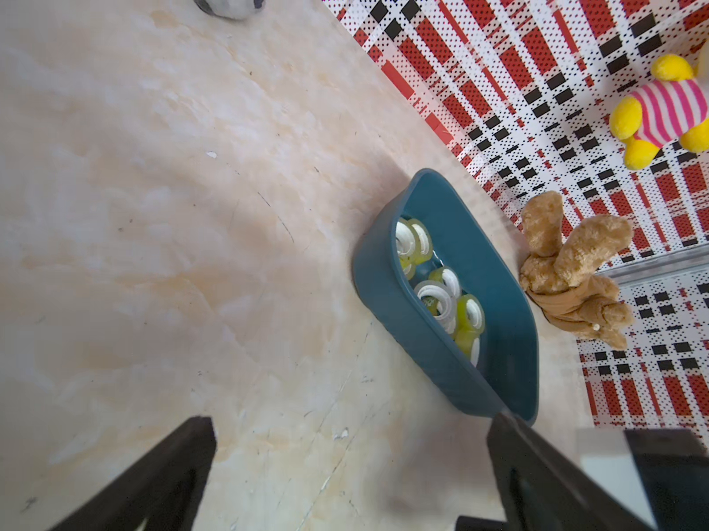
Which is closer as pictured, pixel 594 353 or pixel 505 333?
pixel 505 333

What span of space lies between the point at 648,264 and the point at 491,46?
0.63 metres

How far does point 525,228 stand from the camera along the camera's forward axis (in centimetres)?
54.6

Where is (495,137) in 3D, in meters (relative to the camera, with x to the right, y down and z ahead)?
(0.266, -0.226, 0.567)

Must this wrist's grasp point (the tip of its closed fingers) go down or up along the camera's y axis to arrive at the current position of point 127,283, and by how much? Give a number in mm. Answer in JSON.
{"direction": "up", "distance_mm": 40}

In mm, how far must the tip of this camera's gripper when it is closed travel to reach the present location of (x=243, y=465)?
121

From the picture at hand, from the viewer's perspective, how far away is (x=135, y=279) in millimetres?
167

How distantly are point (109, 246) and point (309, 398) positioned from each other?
154 mm

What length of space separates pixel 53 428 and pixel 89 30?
0.22 meters

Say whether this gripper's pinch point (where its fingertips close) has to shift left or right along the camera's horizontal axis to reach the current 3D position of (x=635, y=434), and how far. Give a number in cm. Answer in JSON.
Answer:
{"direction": "right", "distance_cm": 13.6}

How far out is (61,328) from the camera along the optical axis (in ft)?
0.46

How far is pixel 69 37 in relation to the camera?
180 millimetres

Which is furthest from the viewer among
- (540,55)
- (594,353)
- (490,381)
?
(594,353)

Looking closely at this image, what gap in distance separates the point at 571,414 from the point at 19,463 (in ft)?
2.32

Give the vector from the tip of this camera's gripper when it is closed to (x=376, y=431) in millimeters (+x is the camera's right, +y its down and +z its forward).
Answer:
(20, 80, 154)

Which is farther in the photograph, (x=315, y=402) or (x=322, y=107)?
(x=322, y=107)

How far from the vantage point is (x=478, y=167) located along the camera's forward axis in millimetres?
620

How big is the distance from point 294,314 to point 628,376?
0.81m

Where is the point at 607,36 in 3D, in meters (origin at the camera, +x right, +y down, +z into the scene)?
(0.349, -0.297, 0.416)

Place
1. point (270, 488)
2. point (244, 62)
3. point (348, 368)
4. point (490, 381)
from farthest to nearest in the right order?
1. point (490, 381)
2. point (244, 62)
3. point (348, 368)
4. point (270, 488)

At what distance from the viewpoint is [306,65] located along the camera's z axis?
0.34 m

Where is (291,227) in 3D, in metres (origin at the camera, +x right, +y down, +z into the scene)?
(-0.053, -0.030, 0.252)

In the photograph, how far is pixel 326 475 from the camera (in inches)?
8.24

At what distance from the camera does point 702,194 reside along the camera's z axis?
569 mm

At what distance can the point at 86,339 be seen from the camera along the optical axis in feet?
0.48

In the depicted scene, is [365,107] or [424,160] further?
[424,160]

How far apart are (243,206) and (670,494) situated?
0.882 ft
